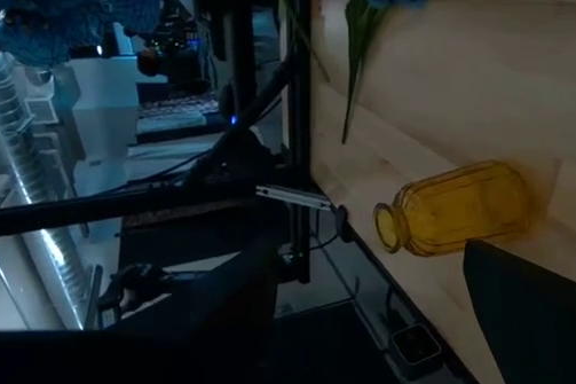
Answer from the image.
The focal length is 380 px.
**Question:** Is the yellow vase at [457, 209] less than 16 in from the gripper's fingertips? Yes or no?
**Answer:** Yes

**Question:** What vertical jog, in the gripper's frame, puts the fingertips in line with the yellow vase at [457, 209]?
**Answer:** Down: 1.9 in

